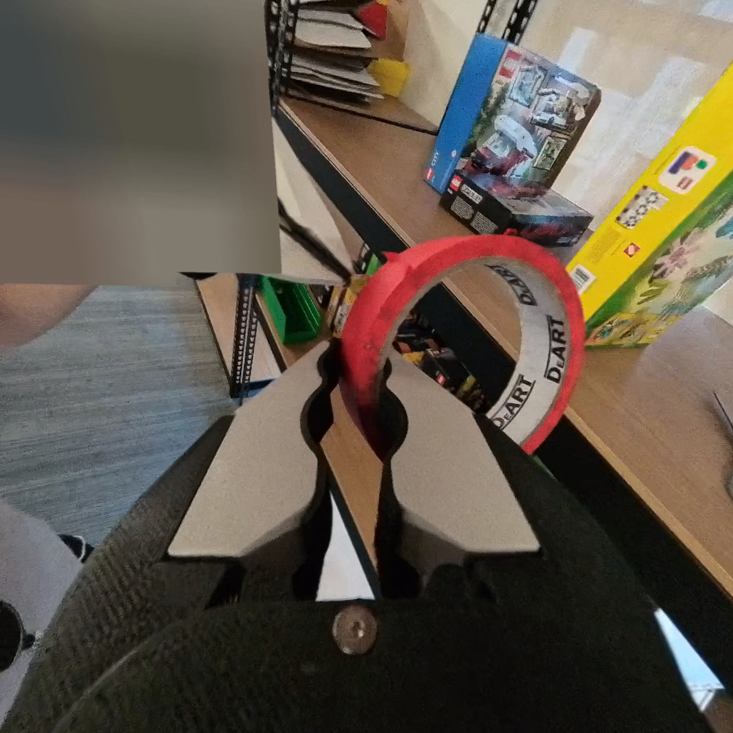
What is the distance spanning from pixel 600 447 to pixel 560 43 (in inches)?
40.93

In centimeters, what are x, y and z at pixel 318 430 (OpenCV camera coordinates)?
(-1.4, 1.9, 10.7)

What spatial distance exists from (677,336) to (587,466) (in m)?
0.382

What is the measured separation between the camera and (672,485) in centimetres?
31.0

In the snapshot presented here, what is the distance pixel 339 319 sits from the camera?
105.7 cm

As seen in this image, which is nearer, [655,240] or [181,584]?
[181,584]

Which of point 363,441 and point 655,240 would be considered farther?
point 363,441

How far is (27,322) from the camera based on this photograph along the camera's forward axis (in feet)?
0.956

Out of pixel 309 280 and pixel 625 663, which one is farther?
pixel 309 280

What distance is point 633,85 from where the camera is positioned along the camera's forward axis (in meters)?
0.780

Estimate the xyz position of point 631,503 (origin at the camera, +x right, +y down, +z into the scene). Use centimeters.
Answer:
(21.9, 11.5, 30.4)

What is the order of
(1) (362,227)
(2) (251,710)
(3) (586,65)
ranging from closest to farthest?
(2) (251,710)
(1) (362,227)
(3) (586,65)

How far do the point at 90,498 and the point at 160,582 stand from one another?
4.937 feet

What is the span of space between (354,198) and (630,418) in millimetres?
493

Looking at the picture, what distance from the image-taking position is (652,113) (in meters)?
0.759

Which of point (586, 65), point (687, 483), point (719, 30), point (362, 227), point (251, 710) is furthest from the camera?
point (586, 65)

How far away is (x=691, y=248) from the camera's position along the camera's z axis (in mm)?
351

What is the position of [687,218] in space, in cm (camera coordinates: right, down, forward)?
(26.7, -12.3, 31.3)

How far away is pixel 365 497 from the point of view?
78.6 cm

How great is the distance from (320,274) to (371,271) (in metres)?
1.093

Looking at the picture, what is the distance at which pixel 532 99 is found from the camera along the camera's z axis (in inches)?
25.18

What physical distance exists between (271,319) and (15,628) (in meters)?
0.923

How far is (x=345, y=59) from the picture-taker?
990 millimetres
